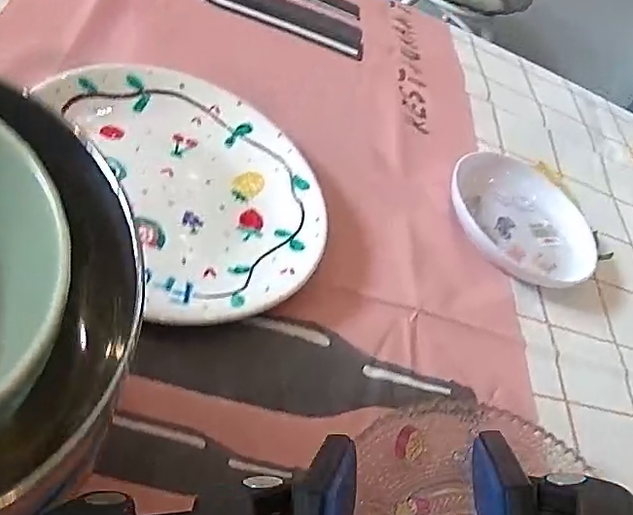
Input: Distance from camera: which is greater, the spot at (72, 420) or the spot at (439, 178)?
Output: spot at (439, 178)
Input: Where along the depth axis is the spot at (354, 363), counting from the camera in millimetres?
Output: 288
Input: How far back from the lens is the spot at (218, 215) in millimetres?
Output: 304
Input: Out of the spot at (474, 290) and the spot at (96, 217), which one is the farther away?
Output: spot at (474, 290)
